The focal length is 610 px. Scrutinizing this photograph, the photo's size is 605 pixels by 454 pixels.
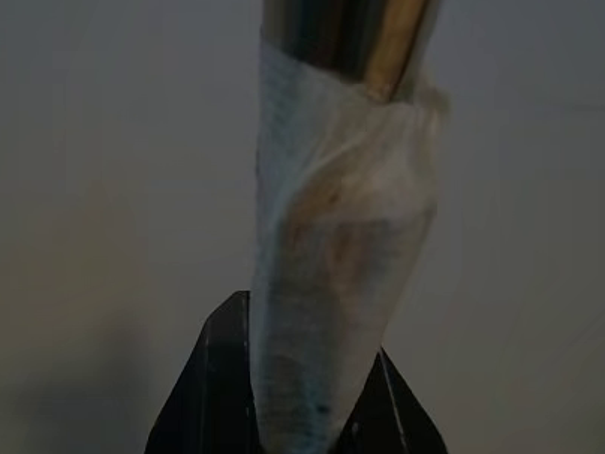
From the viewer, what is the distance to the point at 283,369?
65 mm

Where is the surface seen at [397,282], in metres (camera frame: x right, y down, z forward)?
(0.009, 0.006, 0.062)

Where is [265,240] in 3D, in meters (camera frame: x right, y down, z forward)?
(-0.004, 0.001, 0.061)

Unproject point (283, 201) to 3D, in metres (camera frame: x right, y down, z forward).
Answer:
(-0.002, -0.002, 0.060)

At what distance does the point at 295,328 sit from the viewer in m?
0.063

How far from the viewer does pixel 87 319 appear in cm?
35.3

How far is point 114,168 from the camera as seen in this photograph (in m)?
0.299

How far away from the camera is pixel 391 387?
7.6 cm

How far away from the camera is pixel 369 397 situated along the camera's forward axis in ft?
0.241

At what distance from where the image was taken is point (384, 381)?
76mm

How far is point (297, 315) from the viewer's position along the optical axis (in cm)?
6.2

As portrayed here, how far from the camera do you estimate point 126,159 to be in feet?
0.972
